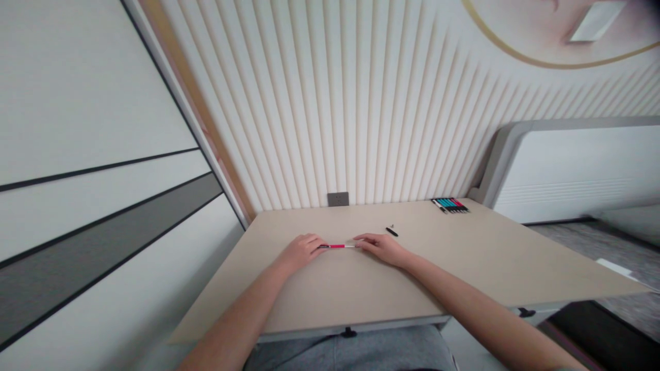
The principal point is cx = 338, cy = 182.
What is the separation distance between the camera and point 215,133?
1.658ft

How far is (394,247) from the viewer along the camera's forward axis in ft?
1.248

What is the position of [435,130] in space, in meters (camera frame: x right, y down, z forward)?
(0.342, -0.244, 0.574)

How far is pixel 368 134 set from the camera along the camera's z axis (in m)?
0.553

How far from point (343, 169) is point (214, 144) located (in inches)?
17.25

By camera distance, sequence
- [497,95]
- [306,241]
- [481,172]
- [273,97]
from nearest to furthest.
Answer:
[306,241], [273,97], [497,95], [481,172]

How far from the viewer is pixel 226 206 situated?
60.4 centimetres

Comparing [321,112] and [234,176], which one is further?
[234,176]

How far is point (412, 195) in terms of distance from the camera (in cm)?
73.0

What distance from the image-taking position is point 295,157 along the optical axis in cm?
57.6

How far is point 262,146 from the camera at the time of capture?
21.39 inches

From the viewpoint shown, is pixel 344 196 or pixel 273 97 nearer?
pixel 273 97

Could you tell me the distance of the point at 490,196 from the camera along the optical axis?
678 millimetres

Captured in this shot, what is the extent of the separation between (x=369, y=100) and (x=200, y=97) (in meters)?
0.473

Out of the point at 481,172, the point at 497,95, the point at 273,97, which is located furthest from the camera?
the point at 481,172

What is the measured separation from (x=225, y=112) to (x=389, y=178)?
2.049ft

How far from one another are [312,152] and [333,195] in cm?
24.9

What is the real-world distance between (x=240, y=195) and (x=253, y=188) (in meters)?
0.073

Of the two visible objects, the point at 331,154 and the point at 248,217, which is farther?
the point at 248,217

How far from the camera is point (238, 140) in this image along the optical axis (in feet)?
1.717

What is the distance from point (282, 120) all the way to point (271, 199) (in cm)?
39.4

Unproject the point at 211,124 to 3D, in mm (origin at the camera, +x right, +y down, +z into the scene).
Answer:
(-379, -231, 488)

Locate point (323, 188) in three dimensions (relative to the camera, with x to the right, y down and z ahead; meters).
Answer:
(-0.061, 0.031, 0.656)
